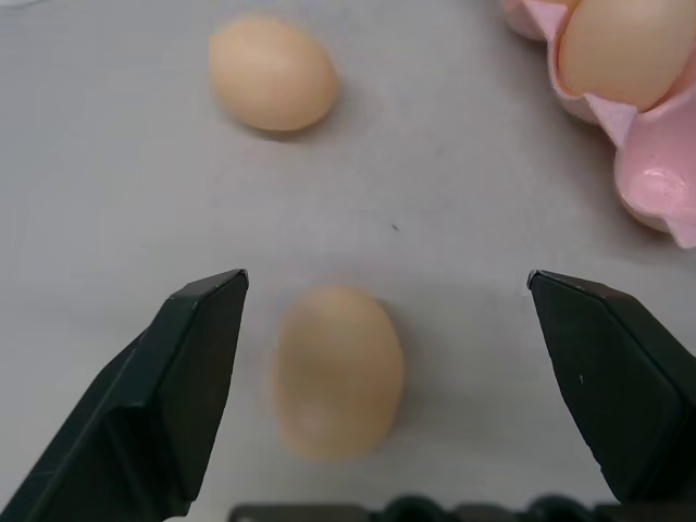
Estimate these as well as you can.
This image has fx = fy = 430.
- The spot at pixel <207, 171> and the spot at pixel <469, 165>: distance (millimeters)?
- 95 mm.
- Which would the camera see as farther away: the spot at pixel <293, 412> or the spot at pixel <469, 165>?
- The spot at pixel <469, 165>.
- depth from camera for the spot at pixel <526, 222>
In millimeters, please.
- 146 mm.
- i need the depth for the spot at pixel <207, 171>
In millimeters, please.
- 157 mm.
